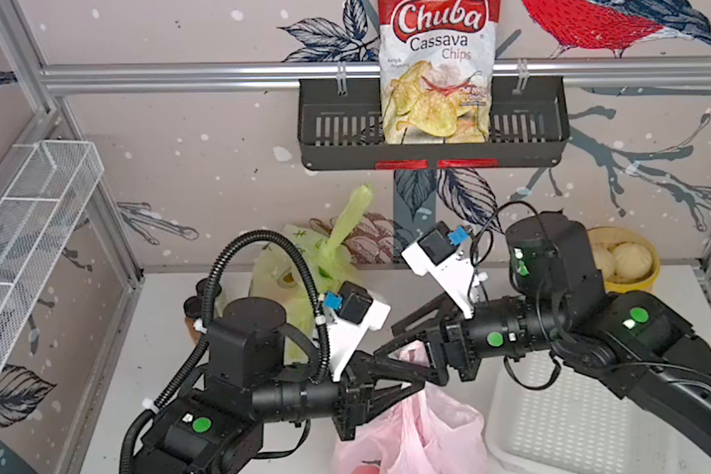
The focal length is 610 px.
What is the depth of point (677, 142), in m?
1.105
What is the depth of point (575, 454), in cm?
96.6
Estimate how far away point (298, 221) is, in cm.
120.6
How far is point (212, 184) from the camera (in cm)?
113.8
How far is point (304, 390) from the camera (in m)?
0.593
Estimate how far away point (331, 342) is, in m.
0.588
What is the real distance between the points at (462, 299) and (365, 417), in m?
0.161
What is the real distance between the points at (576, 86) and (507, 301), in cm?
60.0
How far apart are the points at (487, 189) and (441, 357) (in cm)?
67.0
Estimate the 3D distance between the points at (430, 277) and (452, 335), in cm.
6.1
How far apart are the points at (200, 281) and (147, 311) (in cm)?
18.2
